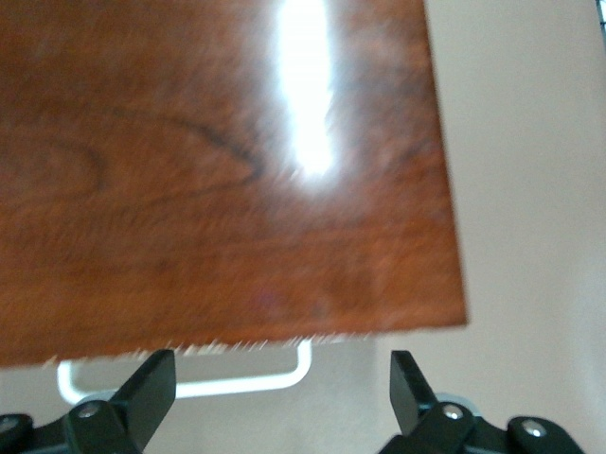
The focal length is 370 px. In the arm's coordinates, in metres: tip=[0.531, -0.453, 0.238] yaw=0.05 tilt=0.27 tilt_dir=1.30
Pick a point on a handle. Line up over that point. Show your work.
Handle: at (72, 394)
Spot straight below the gripper: (281, 355)
Error right in the image ~ -0.144 m
Error up in the image ~ -0.033 m
Image right, in the arm's axes = (cos(yaw), sin(yaw)) = (cos(0.05), sin(0.05)) = (0.999, 0.050)
Image up, in the arm's axes = (-sin(yaw), cos(yaw)) = (-0.050, 0.999)
Move = error right * image right + error up * image up = -0.144 * (0.999, 0.050) + (-0.033) * (-0.050, 0.999) = (-0.142, -0.040) m
Target = tip + move = (0.531, -0.453) + (-0.142, -0.040) = (0.389, -0.493) m
Length of the move = sqrt((-0.142)**2 + (-0.040)**2) = 0.148 m
Already lined up (within 0.02 m)? 0.148 >= 0.02, so no
